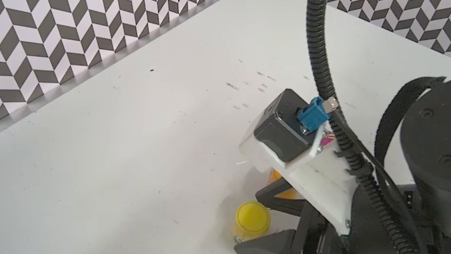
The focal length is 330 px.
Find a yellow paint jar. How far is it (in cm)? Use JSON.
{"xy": [249, 233], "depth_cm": 31.6}
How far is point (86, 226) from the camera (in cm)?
34.0
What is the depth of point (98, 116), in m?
0.443
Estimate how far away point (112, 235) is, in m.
0.334
